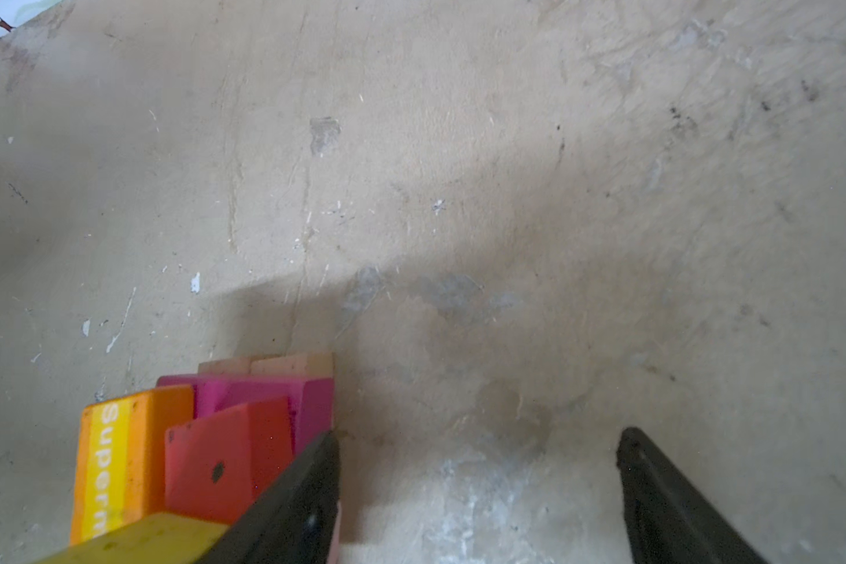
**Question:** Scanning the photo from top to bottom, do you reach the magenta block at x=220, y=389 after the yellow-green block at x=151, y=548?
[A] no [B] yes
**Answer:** A

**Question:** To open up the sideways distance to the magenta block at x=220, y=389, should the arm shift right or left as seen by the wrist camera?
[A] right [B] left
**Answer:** A

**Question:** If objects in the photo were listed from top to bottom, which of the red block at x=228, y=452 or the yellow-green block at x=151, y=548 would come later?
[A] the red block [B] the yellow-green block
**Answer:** B

